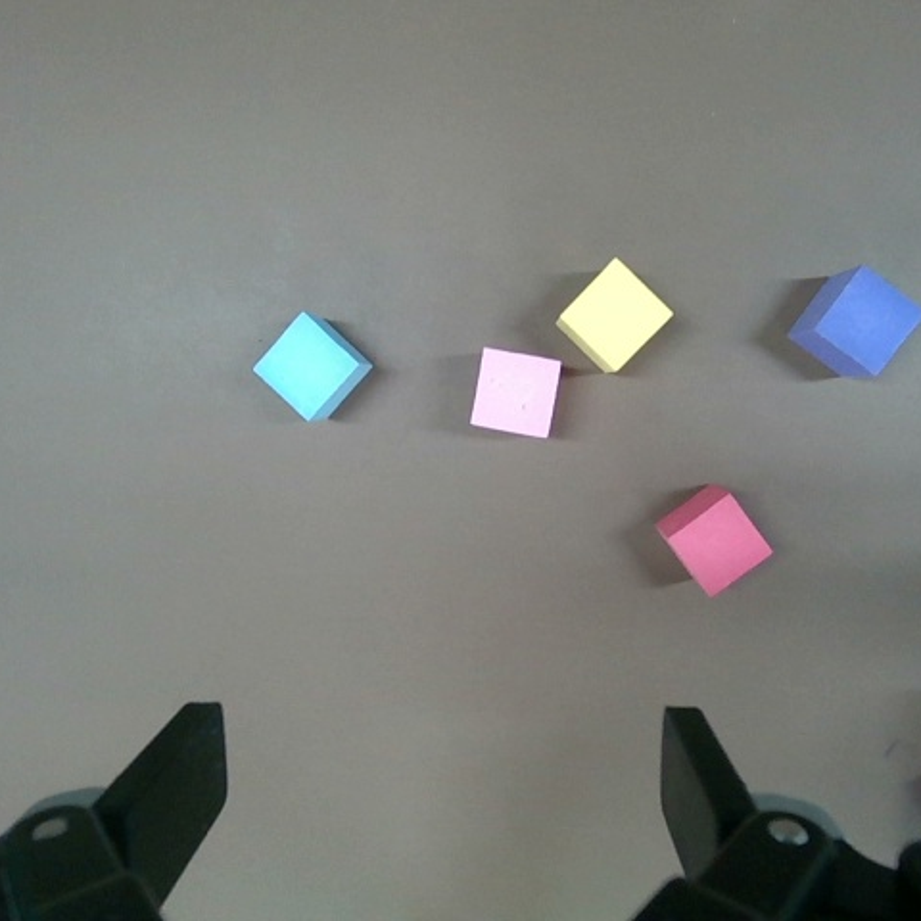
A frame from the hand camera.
How much is the width of the pink block at 515,392? Report lengths in centimeters.
6.0
What distance is the red-pink block at 710,532 from the camera at? Report lengths in centimeters.
57.6
depth of the yellow block at 618,315
Report lengths in centimeters.
55.7
Straight-line distance, the pink block at 515,392 to the yellow block at 618,315? Report lengths in centimeters.
9.6
